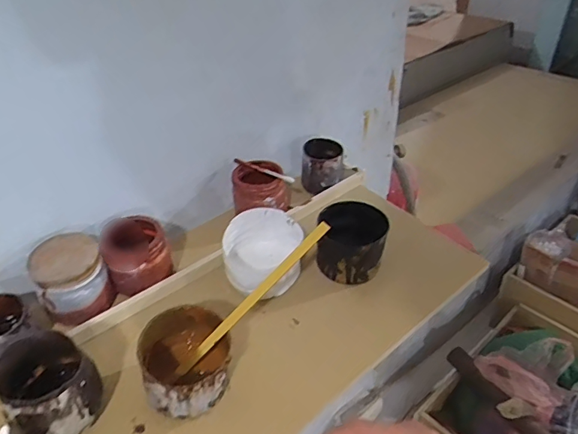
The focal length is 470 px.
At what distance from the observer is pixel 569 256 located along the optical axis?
1.203m

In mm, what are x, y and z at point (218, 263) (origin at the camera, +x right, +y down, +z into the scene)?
(-63, 42, 423)

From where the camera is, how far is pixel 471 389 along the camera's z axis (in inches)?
41.95

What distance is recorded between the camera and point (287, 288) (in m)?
0.437

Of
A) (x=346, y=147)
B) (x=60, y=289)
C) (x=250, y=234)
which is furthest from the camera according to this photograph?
(x=346, y=147)

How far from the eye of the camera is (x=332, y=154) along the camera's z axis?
1.801 feet

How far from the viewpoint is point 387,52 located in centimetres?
60.9

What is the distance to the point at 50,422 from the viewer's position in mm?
308

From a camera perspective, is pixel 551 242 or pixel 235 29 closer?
pixel 235 29

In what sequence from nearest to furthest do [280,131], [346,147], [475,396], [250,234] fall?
[250,234] → [280,131] → [346,147] → [475,396]

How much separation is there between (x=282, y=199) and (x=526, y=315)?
3.419 ft

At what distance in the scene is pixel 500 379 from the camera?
992 mm

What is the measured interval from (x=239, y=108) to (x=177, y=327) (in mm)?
249

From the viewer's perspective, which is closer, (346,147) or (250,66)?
(250,66)

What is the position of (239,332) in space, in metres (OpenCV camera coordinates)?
(-0.043, 0.101, 0.411)

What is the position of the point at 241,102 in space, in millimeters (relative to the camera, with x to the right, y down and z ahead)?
(-51, -122, 504)

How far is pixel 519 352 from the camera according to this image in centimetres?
109.5

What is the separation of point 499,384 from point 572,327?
1.068 feet

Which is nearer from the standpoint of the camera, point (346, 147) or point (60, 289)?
point (60, 289)

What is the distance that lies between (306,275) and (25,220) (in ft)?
0.834

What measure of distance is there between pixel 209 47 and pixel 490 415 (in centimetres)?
97.7

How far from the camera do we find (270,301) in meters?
0.430

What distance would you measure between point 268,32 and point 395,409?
1279 millimetres
